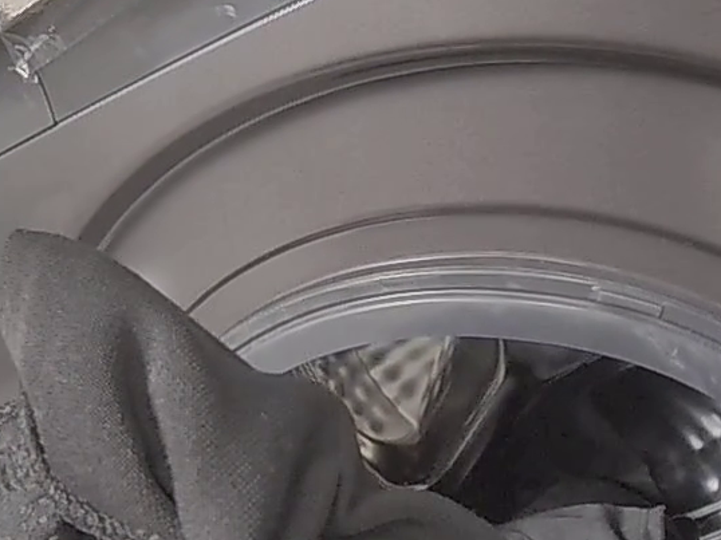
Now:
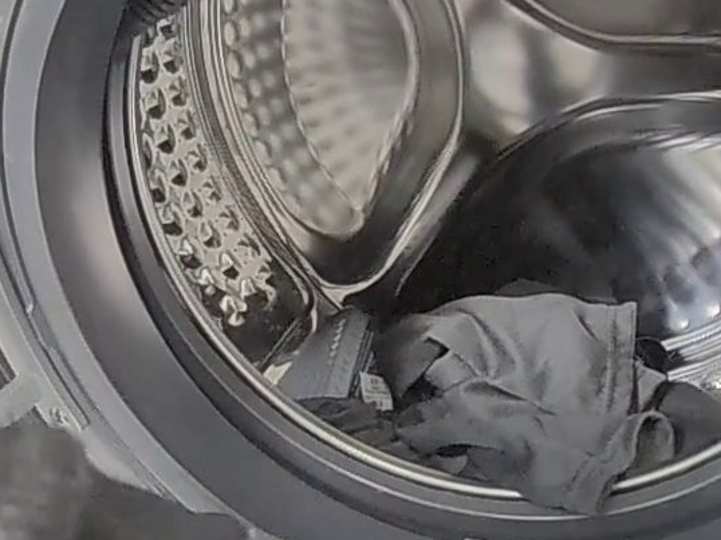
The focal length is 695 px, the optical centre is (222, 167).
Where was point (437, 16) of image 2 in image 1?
hidden
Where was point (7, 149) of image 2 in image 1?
hidden
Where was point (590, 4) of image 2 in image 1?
hidden
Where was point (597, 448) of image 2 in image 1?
out of view
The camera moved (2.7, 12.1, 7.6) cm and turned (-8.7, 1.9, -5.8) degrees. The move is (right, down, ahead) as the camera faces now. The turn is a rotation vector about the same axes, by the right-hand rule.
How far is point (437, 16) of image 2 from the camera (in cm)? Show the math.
Match in image 1: hidden, so can't triangulate
Depth by eye ≈ 43.6 cm
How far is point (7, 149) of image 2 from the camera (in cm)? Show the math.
Match in image 1: hidden, so can't triangulate
Depth by eye ≈ 25.6 cm
